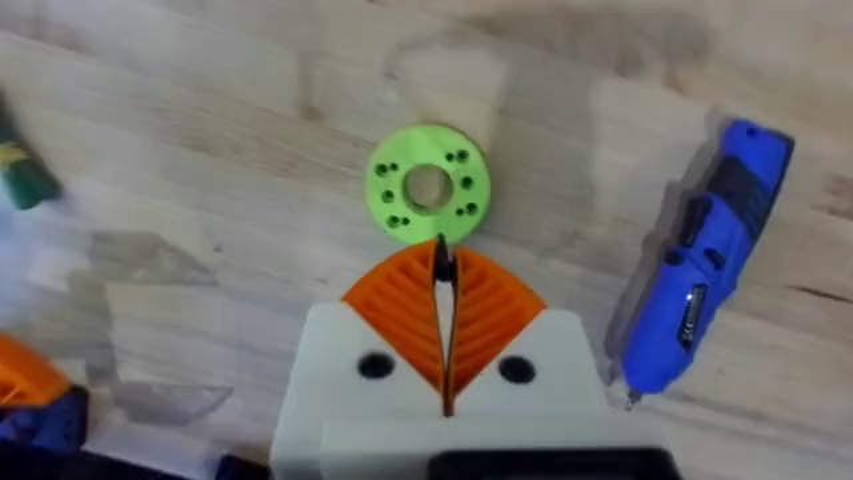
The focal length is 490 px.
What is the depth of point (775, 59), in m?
0.318
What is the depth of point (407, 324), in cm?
15.4
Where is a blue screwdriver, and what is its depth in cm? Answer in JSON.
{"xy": [727, 212], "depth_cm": 31.8}
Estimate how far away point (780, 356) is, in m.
0.395
